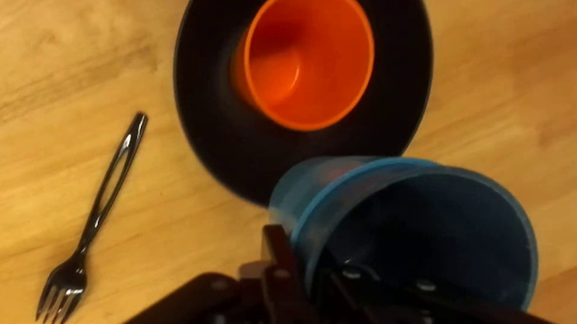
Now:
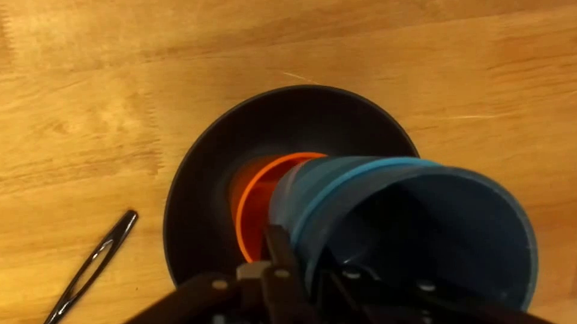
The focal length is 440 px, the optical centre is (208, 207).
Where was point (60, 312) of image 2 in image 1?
[92, 230]
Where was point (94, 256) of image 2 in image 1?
[113, 167]
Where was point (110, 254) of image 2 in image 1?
[128, 163]
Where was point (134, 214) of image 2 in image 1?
[142, 116]
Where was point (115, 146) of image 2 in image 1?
[111, 48]
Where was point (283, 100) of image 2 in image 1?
out of view
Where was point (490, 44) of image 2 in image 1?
out of view
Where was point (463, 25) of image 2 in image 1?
out of view
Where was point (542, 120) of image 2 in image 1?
out of view
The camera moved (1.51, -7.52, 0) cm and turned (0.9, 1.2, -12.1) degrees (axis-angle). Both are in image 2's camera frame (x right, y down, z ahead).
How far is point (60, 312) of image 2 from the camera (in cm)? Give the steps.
Same point in image 1: (92, 230)
Lens distortion: small
With the camera's turn undone = (92, 230) rotated by (-0.9, -1.2, 12.1) degrees = (79, 211)
Parallax in y = 211 - 312 = -101 px
Pixels from centre = 211 - 207 = 4 px
Depth = (focal length · move down - pixels from centre · move ahead) / parallax = (440 · (-7.52) - 4 · 0) / (-101) = (-3308.8 - 0) / (-101) = -3308.8 / (-101) = 32.8 cm
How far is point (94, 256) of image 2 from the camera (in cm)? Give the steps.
Same point in image 1: (113, 167)
Lens distortion: small
With the camera's turn undone = (113, 167) rotated by (-0.9, -1.2, 12.1) degrees = (113, 154)
Parallax in y = 154 - 256 = -102 px
Pixels from centre = 154 - 207 = -53 px
Depth = (focal length · move down - pixels from centre · move ahead) / parallax = (440 · (-7.52) - (-53) · 0) / (-102) = (-3308.8 - 0) / (-102) = -3308.8 / (-102) = 32.4 cm
